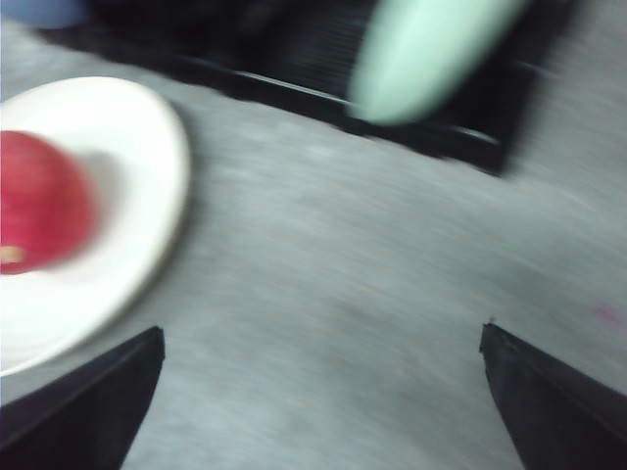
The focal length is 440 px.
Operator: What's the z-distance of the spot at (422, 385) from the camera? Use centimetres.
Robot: 20.1 centimetres
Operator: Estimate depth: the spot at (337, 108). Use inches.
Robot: 10.2 inches
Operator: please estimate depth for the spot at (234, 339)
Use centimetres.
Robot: 22.9 centimetres
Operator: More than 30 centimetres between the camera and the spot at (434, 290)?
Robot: No
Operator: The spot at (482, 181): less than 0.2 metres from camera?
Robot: No
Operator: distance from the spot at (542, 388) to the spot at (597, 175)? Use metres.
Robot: 0.175 metres
